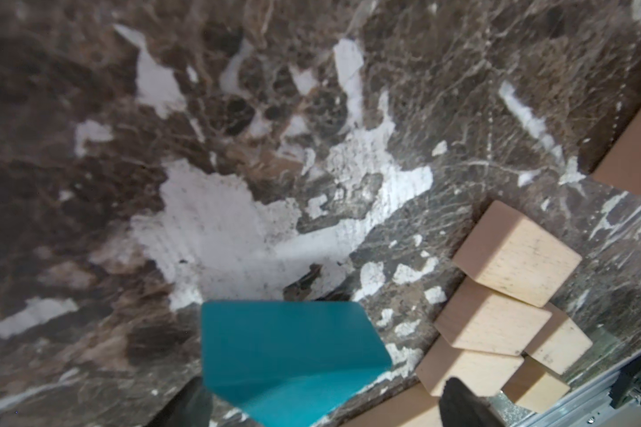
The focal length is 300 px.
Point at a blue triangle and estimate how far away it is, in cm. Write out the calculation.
Location: (291, 352)
Opposite edges: (202, 370), (389, 370)
Apparent size = 389 - 202 = 187 px
True size ~ 5.4 cm
Depth = focal length * true size / apparent size = 300 * 5.4 / 187 = 8.7 cm
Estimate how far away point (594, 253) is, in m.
0.173
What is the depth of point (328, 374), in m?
0.083
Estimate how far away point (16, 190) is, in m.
0.065
